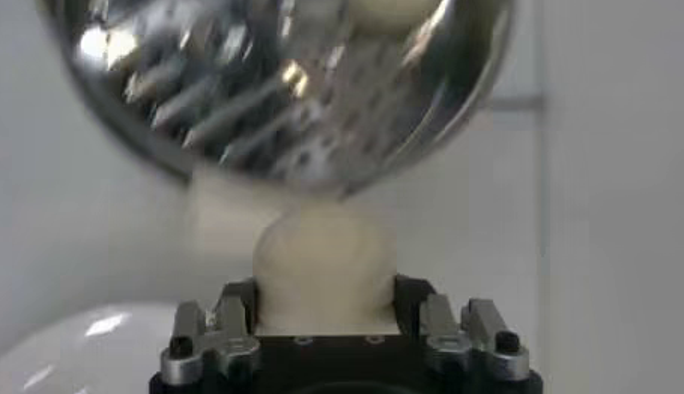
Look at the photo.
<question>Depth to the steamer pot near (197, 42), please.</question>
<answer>13.0 in</answer>
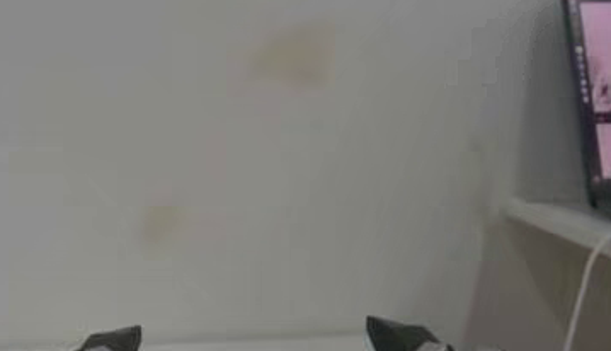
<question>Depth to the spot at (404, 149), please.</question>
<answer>26.1 in</answer>
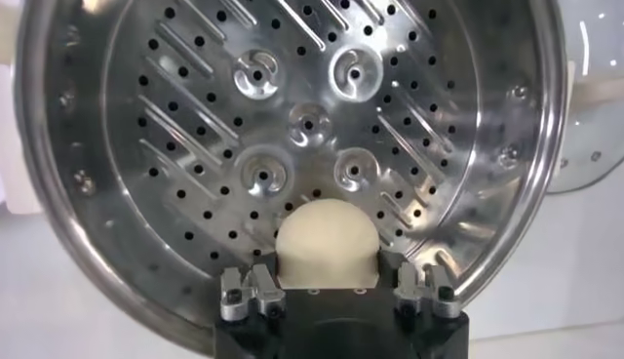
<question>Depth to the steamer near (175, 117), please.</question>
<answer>9.1 in</answer>
